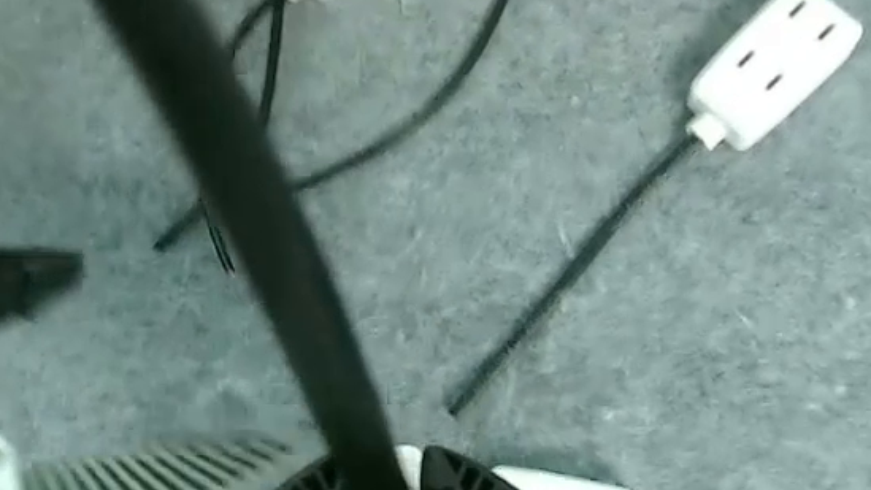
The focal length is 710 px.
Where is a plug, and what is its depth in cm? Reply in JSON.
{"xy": [778, 59], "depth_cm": 22.9}
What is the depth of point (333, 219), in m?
0.268
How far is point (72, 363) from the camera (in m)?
0.279
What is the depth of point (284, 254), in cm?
9.4
